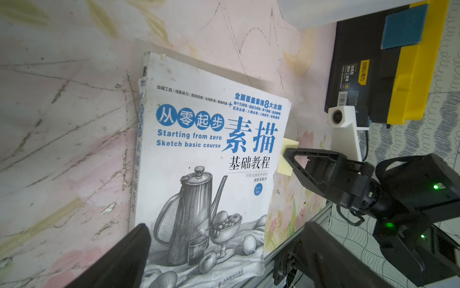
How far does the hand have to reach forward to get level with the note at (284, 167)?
14.7 cm more.

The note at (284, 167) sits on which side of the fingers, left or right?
Right for the note at (284, 167).

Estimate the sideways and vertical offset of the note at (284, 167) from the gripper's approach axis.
It's 8.9 cm to the right and 6.1 cm down.

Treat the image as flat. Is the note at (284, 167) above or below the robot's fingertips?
The note at (284, 167) appears above the robot's fingertips in the image.

